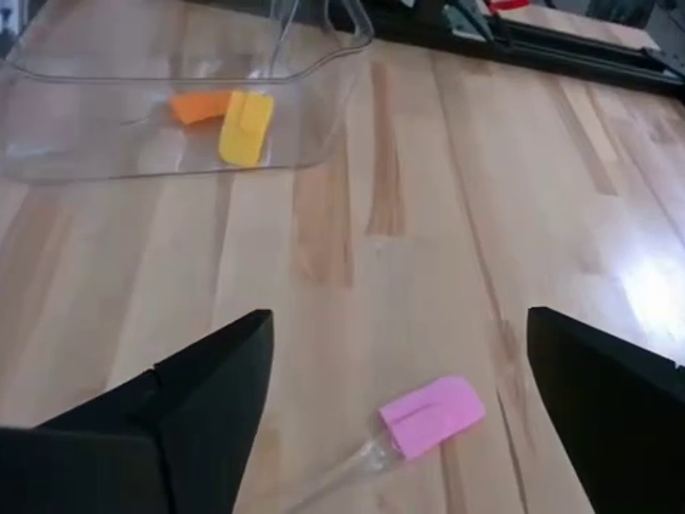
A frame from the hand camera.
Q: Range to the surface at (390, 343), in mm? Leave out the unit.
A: 289
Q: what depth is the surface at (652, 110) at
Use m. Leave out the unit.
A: 0.545
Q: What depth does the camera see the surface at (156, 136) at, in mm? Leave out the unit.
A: 303
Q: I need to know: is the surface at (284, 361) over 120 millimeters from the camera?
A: Yes.
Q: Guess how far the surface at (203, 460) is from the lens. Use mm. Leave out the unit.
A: 72
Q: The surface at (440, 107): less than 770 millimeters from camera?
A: Yes.
